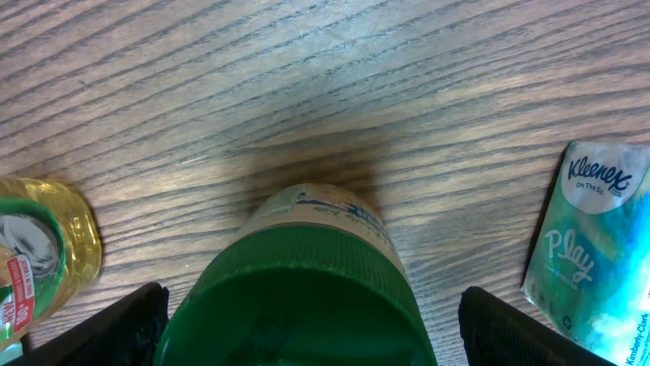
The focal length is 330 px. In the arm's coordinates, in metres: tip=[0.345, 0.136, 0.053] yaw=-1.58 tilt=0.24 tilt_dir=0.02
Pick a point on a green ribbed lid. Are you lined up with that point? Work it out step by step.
Green ribbed lid: at (304, 295)
Spot straight below the gripper: (321, 302)
Error right in the picture ≈ -0.003 m
Error up in the picture ≈ 0.016 m
Picture right, in the arm's axes = (cos(yaw), sin(yaw)) = (cos(-1.58), sin(-1.58)) = (-0.009, -1.000)
Picture up, in the arm's axes = (-sin(yaw), cos(yaw)) = (1.000, -0.009)
Move = error right × picture right + error up × picture up = -0.003 × (-0.009, -1.000) + 0.016 × (1.000, -0.009) = (0.016, 0.003) m
Goal = tip + move = (0.345, 0.136) + (0.016, 0.003) = (0.361, 0.139) m
Length of the move = √(0.016² + 0.003²) = 0.016 m
Lined up (within 0.02 m)? 0.016 < 0.02, so yes
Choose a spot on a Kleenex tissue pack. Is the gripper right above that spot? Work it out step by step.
Kleenex tissue pack: at (583, 249)
Spot straight below the gripper: (321, 302)
Error right in the picture ≈ 0.096 m
Error up in the picture ≈ 0.006 m
Picture right, in the arm's axes = (cos(yaw), sin(yaw)) = (cos(-1.58), sin(-1.58)) = (-0.009, -1.000)
Picture up, in the arm's axes = (-sin(yaw), cos(yaw)) = (1.000, -0.009)
Move = error right × picture right + error up × picture up = 0.096 × (-0.009, -1.000) + 0.006 × (1.000, -0.009) = (0.005, -0.096) m
Goal = tip + move = (0.345, 0.136) + (0.005, -0.096) = (0.350, 0.040) m
Length of the move = √(0.005² + (-0.096)²) = 0.096 m
Lined up (within 0.02 m)? 0.096 ≥ 0.02, so no
